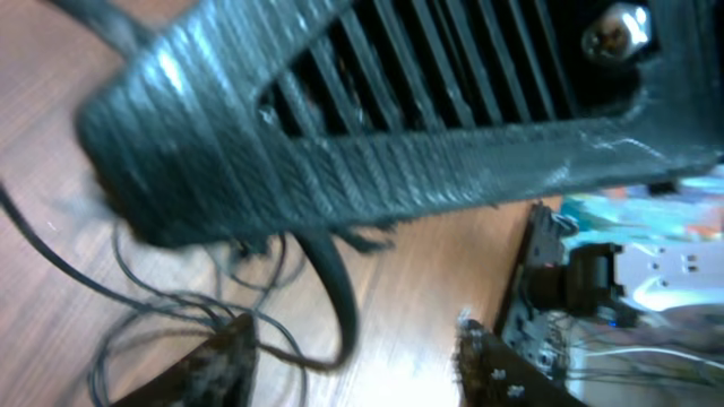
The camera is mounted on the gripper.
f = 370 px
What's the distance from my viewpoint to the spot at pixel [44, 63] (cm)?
~37.2 cm
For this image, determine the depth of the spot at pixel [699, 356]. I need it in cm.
~128.0 cm
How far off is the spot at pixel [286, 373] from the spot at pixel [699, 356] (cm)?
~158.5 cm
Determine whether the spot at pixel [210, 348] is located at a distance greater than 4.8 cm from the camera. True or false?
true
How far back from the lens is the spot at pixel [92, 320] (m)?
~0.333 m
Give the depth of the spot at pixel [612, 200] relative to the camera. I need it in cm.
~109.7 cm
